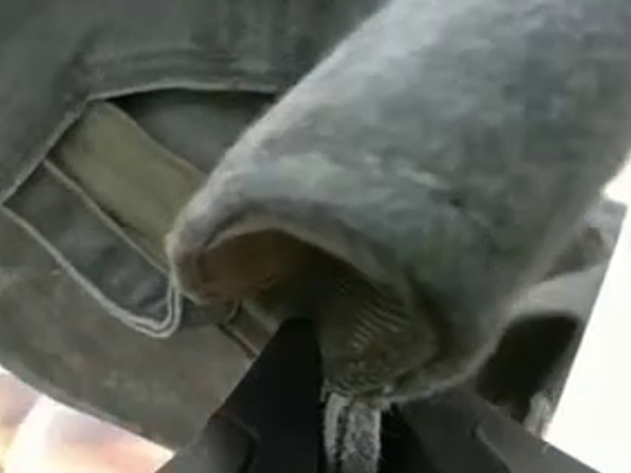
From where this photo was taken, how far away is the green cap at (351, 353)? 9.3 cm
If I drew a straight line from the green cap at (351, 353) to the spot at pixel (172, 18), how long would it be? 8.8 cm
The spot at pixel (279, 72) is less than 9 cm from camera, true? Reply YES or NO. NO
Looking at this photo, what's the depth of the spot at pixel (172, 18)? 14.8 cm
